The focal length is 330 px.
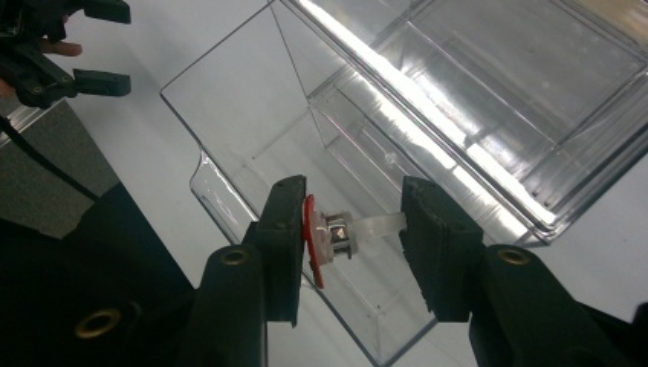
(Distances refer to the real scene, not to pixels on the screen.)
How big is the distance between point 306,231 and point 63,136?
1.463 m

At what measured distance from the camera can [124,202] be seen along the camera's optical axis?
16.96 inches

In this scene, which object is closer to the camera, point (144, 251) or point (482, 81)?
point (482, 81)

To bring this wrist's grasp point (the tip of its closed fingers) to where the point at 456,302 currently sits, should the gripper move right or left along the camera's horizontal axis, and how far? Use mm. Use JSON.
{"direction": "right", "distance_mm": 23}

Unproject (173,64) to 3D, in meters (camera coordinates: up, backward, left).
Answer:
(0.150, -0.415, 0.188)

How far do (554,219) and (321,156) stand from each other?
263 mm

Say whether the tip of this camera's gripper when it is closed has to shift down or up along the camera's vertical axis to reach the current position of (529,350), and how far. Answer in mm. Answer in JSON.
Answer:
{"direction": "down", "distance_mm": 17}

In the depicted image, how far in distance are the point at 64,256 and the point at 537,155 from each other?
53.0 centimetres

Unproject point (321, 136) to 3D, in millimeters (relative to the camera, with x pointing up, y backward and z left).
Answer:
(51, -358, 1)

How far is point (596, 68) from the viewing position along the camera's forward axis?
329mm

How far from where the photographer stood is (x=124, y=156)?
0.388 m

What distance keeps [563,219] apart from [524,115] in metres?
0.268

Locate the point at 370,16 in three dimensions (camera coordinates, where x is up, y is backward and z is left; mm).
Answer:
(198, -389, -57)

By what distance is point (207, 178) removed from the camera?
142mm

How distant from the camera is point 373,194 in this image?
0.335 m

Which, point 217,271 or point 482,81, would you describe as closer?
point 217,271

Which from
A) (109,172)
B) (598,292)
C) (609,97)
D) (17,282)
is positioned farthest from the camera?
(109,172)

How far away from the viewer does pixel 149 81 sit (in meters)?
0.412

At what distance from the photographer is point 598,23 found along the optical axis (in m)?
0.340

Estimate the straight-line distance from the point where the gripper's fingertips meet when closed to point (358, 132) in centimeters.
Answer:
25.0

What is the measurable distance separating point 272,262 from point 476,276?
1.81 inches

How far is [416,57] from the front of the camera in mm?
365

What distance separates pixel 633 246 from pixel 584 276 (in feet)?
0.160

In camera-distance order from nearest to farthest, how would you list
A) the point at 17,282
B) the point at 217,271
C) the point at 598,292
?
the point at 217,271 → the point at 598,292 → the point at 17,282

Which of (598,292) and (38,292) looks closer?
(598,292)

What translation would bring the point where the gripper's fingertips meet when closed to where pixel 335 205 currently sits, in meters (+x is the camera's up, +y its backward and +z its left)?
(-0.014, -0.227, -0.004)

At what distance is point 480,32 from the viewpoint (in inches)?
14.10
